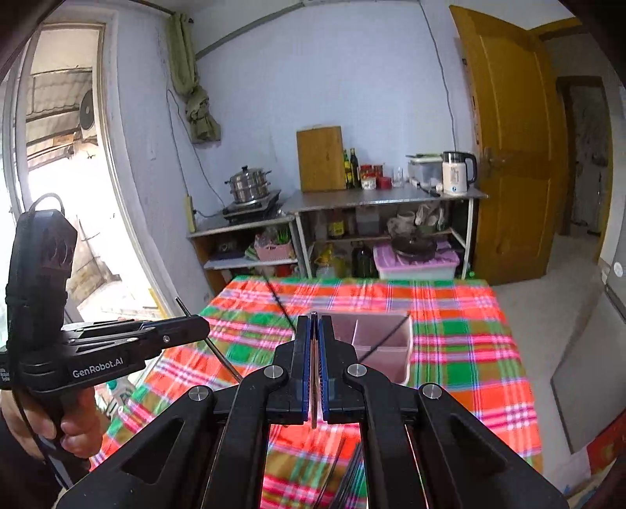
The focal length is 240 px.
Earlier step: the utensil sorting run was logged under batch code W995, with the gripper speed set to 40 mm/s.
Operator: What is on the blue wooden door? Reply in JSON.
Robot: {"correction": "The wooden door is yellow-brown, not blue", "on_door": "a handle"}
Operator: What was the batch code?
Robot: The batch code was W995.
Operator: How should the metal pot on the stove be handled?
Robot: Hold it by its handles and keep it level, taking care in case it is hot.
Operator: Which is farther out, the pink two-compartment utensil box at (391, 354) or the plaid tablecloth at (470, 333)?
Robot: The plaid tablecloth is further.
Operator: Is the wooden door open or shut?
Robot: The wooden door is open.
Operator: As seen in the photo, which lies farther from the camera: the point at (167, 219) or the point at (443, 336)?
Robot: The point at (167, 219), I'd say.
